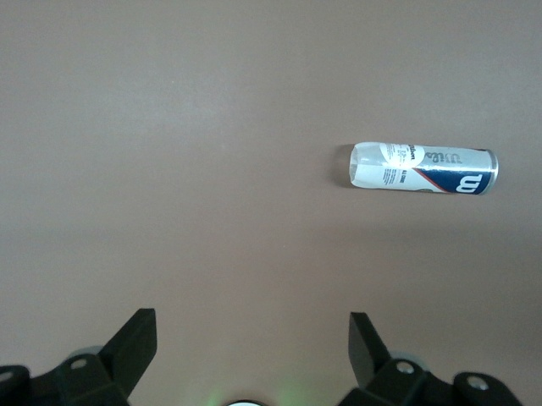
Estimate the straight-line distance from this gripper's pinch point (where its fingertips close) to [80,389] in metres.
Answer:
0.087

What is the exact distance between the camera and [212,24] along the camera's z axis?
53.9 cm

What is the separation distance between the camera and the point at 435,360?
0.649 metres

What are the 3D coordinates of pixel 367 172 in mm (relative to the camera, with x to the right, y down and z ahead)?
(147, -54, 512)

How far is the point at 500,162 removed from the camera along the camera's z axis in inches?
22.41

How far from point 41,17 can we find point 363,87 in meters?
0.552

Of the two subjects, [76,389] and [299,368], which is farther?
[299,368]

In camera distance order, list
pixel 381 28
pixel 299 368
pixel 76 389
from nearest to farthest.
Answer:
pixel 76 389
pixel 381 28
pixel 299 368

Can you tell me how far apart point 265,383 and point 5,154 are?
0.666 meters

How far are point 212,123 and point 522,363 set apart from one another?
0.754 m

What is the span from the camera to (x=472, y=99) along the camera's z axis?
54.9 cm

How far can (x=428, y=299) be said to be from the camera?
0.624 m

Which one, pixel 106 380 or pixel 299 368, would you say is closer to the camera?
pixel 106 380

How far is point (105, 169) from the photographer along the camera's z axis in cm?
59.5

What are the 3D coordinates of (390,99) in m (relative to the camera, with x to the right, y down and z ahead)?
(0.199, -0.182, 0.554)

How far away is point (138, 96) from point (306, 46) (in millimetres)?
301

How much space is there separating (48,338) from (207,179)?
0.477 metres

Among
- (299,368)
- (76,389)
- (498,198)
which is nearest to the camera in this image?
(76,389)

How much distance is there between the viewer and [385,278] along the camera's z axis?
0.618 m

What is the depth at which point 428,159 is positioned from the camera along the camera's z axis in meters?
0.506

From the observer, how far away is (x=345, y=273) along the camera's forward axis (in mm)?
619

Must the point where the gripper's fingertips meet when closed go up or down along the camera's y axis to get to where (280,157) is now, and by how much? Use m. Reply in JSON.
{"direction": "up", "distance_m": 0.149}

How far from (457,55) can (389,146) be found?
19.6cm

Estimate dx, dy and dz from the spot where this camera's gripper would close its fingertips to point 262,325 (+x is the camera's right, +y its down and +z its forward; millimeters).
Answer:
(-13, 172, 483)

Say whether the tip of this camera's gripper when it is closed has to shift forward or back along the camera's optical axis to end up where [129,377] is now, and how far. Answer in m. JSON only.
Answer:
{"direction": "back", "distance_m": 0.038}

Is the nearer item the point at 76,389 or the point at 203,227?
the point at 76,389

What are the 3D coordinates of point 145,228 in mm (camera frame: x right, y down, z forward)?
(-241, 42, 615)
